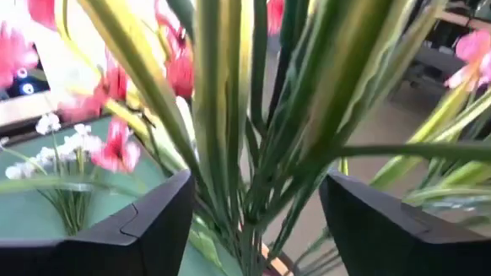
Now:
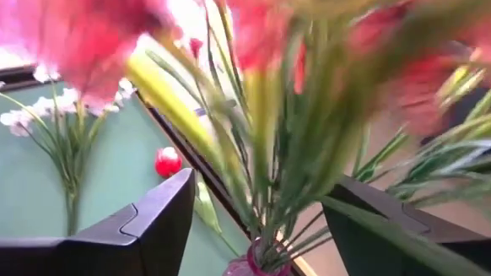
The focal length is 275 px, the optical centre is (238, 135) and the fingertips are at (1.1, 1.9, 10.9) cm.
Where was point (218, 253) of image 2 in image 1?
out of view
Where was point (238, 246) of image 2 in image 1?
out of view
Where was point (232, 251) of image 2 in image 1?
out of view
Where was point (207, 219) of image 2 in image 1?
[206, 252]
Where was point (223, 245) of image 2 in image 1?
out of view
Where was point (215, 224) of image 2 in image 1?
[215, 258]
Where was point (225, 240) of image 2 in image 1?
[225, 272]
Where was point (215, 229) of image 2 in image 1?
[215, 262]
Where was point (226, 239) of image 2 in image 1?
[226, 272]
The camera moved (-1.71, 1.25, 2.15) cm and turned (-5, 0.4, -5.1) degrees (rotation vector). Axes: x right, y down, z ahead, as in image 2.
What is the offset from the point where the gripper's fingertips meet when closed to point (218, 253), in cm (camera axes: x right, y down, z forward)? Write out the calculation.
Same point in image 1: out of view, so can't triangulate
Estimated depth ≈ 33.9 cm
Right of the camera ≈ -2.4 cm
Down from the camera ≈ 14.7 cm
Offset = (right, down, depth) - fingertips = (-2.4, 14.7, 33.9) - (1.1, 1.9, 10.9) = (-3.5, 12.8, 23.0) cm
Between the fingers? no
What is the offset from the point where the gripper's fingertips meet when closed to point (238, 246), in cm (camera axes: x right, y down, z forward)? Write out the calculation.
Same point in image 1: out of view, so can't triangulate
Estimated depth ≈ 34.7 cm
Right of the camera = (x - centre x) × depth / focal length = (238 - 238) × 34.7 / 275 = 0.0 cm
Down from the camera = (y - centre y) × depth / focal length = (246 - 135) × 34.7 / 275 = 14.0 cm
Offset = (right, down, depth) - fingertips = (0.0, 14.0, 34.7) - (1.1, 1.9, 10.9) = (-1.1, 12.1, 23.8) cm
Between the fingers? no
